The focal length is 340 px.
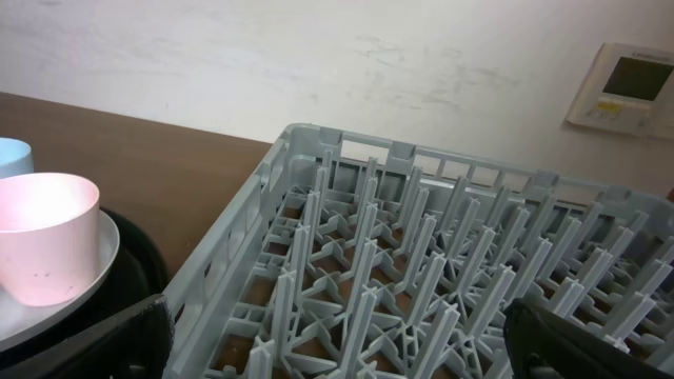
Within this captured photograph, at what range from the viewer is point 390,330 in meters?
0.28

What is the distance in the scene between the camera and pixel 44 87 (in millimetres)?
627

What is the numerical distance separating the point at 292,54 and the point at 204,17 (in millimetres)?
150

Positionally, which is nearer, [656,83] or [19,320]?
[19,320]

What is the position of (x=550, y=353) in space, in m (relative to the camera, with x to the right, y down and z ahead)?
(0.048, 0.036, 0.075)

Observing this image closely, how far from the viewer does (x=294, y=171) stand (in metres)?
0.46

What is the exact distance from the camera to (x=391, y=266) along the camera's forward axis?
35.8 centimetres

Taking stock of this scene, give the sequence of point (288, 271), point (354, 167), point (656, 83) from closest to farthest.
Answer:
point (288, 271) < point (354, 167) < point (656, 83)

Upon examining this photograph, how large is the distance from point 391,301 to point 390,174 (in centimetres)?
19.7

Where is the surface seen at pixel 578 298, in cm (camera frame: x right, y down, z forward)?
(24.0, 10.8, 33.2)

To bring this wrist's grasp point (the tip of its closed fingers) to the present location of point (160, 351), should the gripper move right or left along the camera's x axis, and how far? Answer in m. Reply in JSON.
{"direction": "left", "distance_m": 0.046}

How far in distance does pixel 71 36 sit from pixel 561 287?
2.627 feet

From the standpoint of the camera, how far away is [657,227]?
0.42m

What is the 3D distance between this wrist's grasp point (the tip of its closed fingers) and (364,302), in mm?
128

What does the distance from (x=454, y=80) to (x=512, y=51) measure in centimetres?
9.2

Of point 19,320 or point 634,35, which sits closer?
point 19,320

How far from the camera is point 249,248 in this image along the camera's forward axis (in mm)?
293

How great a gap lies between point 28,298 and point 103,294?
47 millimetres

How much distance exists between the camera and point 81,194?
0.28 meters

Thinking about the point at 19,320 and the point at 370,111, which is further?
the point at 370,111

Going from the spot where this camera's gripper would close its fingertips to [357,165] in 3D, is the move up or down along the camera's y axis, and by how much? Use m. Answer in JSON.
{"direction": "up", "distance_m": 0.065}

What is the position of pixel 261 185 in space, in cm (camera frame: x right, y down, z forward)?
(-6.8, -0.2, 32.1)

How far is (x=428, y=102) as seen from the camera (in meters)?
0.57

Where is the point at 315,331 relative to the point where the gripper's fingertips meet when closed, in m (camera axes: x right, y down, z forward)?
(-0.014, 0.077, 0.173)

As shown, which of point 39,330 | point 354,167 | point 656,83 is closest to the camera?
point 39,330

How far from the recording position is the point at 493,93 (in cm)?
55.2

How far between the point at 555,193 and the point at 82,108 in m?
0.79
